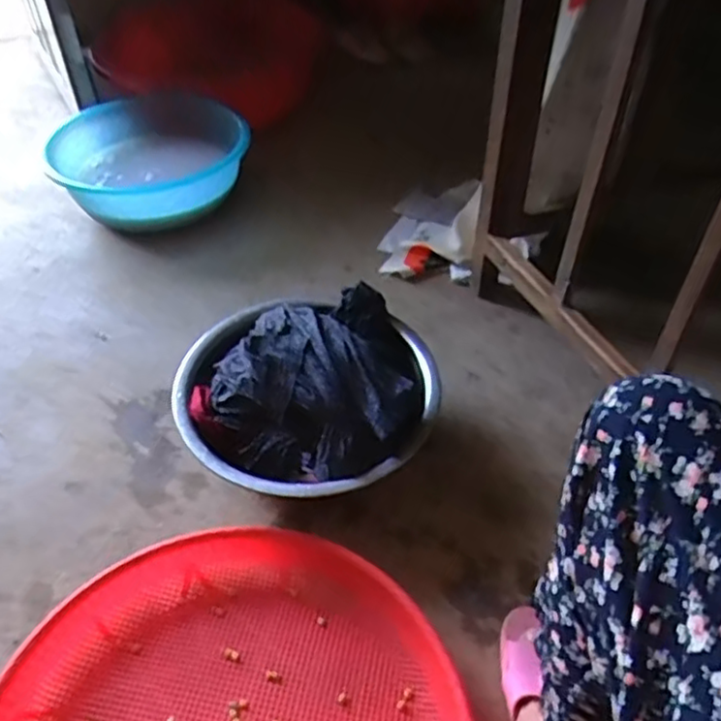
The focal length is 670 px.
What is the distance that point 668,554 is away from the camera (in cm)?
40.6

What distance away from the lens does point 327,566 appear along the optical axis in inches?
29.42

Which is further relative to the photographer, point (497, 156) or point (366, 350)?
point (497, 156)

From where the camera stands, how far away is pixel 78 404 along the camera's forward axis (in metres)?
0.986

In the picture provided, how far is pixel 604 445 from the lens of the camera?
1.487 feet

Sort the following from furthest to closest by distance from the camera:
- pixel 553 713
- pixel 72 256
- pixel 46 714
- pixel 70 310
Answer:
1. pixel 72 256
2. pixel 70 310
3. pixel 46 714
4. pixel 553 713

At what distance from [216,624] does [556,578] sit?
1.322 ft

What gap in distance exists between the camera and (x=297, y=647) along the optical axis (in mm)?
722

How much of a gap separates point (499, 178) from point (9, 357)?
2.717 feet

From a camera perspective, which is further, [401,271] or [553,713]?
[401,271]

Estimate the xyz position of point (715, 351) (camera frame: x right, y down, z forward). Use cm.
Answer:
(60.6, -1.6, 114.1)

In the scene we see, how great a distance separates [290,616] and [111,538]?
0.831 feet

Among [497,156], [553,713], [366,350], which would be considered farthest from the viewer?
[497,156]

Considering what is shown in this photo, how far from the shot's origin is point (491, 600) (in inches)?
30.24

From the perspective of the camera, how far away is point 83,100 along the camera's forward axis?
156.1 centimetres

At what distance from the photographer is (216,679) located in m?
0.695

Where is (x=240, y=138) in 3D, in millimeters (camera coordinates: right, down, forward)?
(-246, -457, 1375)

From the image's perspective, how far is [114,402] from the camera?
3.246 ft

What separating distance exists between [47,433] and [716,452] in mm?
847

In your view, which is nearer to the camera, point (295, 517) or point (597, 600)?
point (597, 600)

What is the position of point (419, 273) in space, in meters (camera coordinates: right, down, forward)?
(0.108, -0.160, 1.237)

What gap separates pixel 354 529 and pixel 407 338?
0.284m

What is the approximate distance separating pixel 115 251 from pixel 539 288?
2.598 ft
